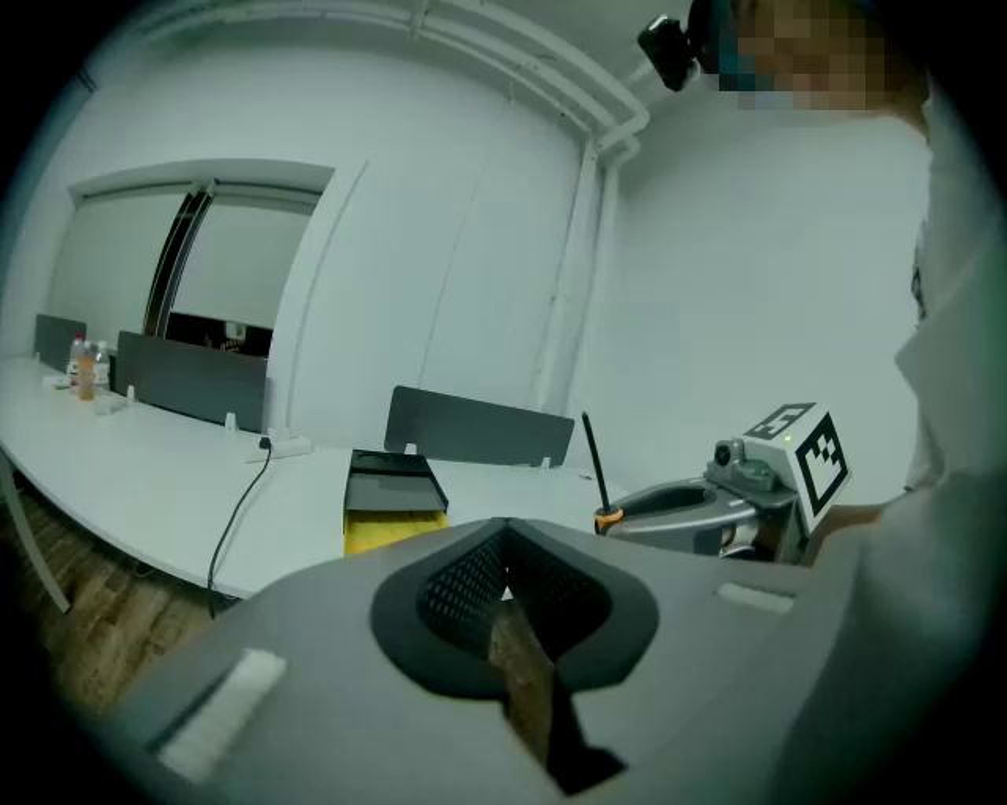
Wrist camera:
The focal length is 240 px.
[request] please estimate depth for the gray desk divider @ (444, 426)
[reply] 0.846m
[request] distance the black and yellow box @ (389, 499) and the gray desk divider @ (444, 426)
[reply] 0.425m
